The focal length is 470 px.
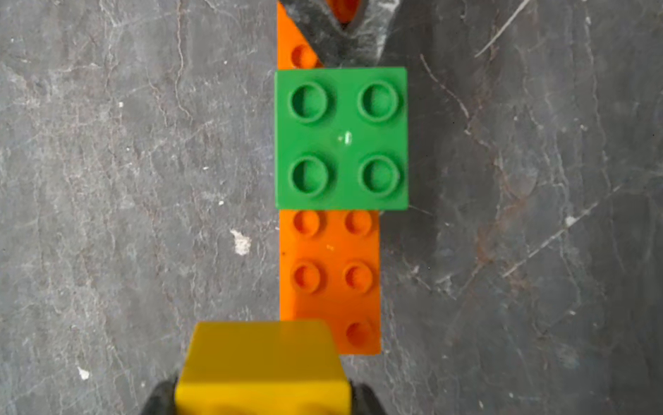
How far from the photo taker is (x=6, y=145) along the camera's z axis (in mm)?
195

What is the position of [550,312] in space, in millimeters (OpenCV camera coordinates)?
(91, 39, 224)

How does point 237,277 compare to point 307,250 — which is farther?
point 237,277

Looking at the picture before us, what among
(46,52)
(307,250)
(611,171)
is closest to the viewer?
(307,250)

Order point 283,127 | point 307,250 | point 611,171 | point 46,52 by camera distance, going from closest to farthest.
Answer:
point 283,127 → point 307,250 → point 46,52 → point 611,171

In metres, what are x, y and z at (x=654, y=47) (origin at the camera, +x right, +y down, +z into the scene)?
(0.135, -0.065, 0.213)

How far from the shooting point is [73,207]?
0.659 ft

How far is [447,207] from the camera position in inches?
8.46

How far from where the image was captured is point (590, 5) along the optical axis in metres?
0.209

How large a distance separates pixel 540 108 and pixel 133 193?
180mm

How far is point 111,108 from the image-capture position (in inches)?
7.75

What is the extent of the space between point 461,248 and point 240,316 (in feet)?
0.328

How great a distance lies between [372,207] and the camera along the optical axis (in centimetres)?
11.6

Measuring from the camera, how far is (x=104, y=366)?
0.693ft

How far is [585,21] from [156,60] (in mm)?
186

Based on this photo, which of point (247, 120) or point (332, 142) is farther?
point (247, 120)

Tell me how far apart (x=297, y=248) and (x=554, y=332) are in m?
0.134

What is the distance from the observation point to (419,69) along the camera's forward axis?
206 millimetres

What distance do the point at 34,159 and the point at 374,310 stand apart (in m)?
0.159

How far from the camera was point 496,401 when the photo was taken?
0.227 metres

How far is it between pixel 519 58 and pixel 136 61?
16.7 cm

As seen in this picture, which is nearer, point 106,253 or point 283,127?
point 283,127

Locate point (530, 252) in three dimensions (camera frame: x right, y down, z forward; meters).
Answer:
(0.083, 0.016, 0.220)
